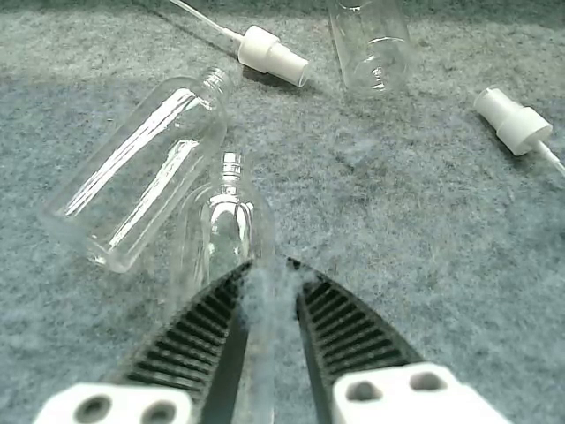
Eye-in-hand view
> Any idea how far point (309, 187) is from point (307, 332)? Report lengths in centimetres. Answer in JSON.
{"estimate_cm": 11.5}
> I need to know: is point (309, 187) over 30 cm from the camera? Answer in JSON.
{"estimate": false}
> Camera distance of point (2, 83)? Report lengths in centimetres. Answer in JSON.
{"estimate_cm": 22.7}
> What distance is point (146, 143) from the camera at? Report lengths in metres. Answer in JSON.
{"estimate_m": 0.171}
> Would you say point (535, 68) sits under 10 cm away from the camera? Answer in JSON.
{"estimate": false}
